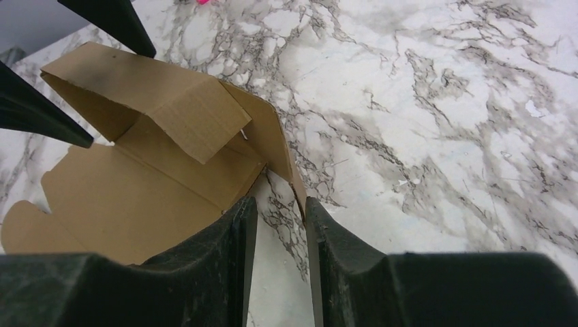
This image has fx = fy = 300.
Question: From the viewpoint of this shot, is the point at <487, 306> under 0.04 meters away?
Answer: Yep

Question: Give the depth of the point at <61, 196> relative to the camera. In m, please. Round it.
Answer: 0.30

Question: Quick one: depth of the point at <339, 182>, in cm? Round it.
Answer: 22

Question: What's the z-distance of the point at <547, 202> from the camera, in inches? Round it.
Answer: 7

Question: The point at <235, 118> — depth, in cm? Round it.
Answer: 18

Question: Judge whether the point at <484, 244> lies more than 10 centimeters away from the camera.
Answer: Yep

